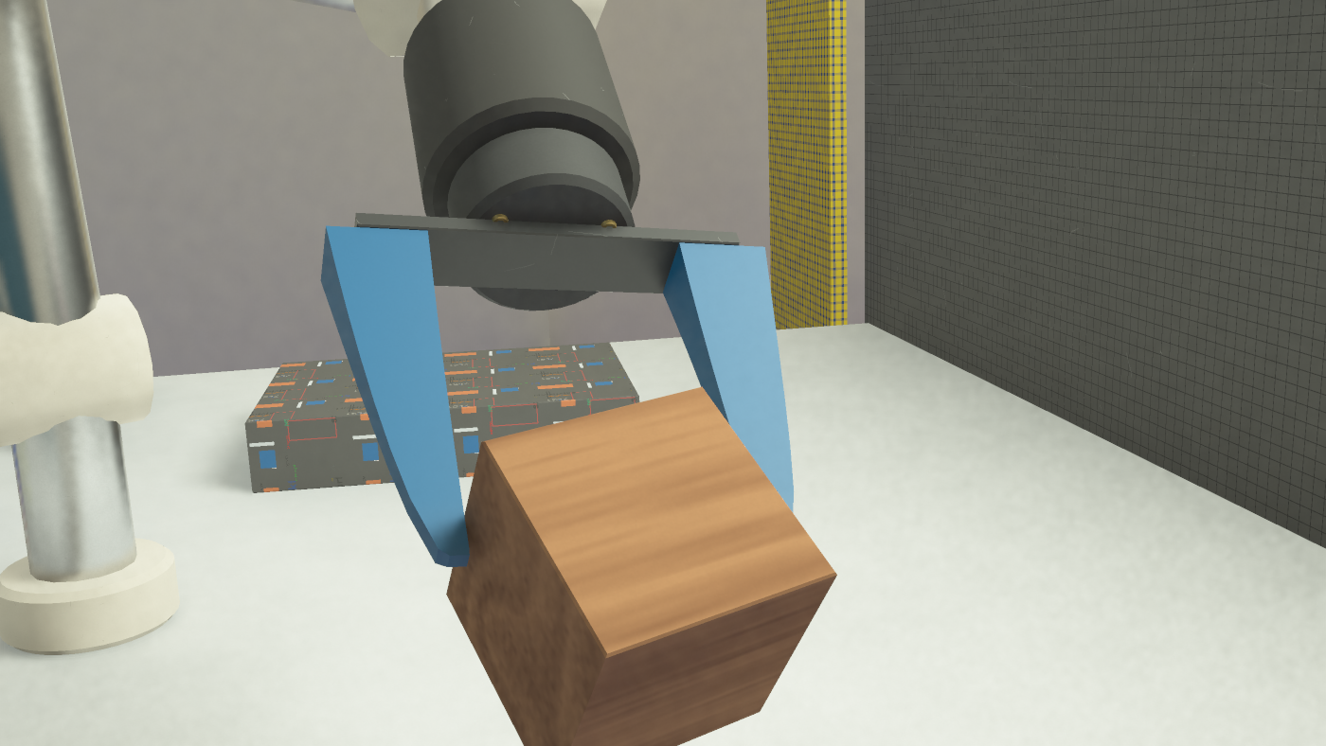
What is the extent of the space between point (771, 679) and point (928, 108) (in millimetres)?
1063

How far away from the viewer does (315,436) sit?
97.1 centimetres

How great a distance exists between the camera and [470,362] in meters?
1.14

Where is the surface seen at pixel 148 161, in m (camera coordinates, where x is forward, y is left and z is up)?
(4.564, 1.771, 0.728)

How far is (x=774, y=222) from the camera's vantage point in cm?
276.5

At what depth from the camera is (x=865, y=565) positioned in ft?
2.60

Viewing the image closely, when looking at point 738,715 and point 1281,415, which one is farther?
point 1281,415

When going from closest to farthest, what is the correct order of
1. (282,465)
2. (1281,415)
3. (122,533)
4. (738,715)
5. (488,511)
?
(488,511) < (738,715) < (122,533) < (1281,415) < (282,465)

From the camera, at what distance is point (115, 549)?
0.72 m

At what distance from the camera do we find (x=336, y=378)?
3.587 ft

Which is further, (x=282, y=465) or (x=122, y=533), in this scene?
(x=282, y=465)

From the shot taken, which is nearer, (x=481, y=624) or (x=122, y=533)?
(x=481, y=624)

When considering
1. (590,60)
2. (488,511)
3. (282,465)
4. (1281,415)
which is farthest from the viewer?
(282,465)

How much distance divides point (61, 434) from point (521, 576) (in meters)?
0.48

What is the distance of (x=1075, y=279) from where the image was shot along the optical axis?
1059mm

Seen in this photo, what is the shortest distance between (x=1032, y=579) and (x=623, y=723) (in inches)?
20.00

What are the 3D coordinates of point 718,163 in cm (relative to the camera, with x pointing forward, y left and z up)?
(491.7, -20.5, 77.8)

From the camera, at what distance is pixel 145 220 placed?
4.59 metres

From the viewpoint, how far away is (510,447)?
12.15 inches

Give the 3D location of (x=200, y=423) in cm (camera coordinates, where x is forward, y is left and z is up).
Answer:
(118.0, 41.2, -4.5)

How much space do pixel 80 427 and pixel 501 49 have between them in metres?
0.40

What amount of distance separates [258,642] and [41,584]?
12.0cm

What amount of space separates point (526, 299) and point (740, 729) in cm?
26.8
